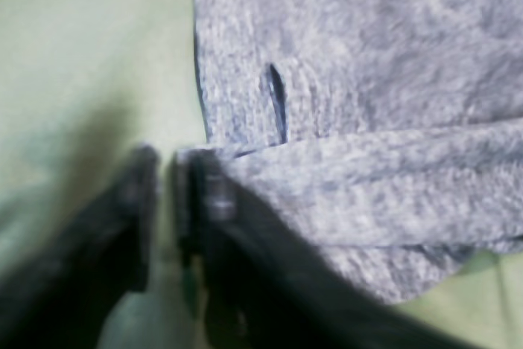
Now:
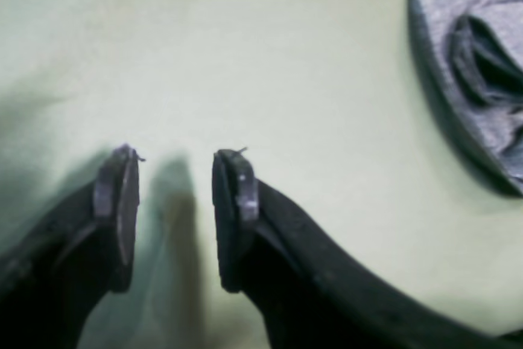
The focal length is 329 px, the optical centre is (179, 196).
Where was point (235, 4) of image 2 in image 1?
out of view
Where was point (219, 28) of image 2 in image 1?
out of view
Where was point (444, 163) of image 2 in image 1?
out of view
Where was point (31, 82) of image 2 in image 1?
out of view
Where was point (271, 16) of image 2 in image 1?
out of view
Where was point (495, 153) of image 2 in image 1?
out of view
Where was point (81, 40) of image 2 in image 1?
out of view
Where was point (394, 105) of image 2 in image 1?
out of view
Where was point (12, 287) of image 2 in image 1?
on the gripper
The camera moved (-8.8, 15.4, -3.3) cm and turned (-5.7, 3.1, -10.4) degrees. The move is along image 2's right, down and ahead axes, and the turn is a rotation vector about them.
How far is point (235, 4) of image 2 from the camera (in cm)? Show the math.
In image 1: out of view, so can't triangulate
Depth: about 14.2 cm
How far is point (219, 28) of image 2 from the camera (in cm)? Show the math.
In image 1: out of view, so can't triangulate
Depth: about 14.2 cm
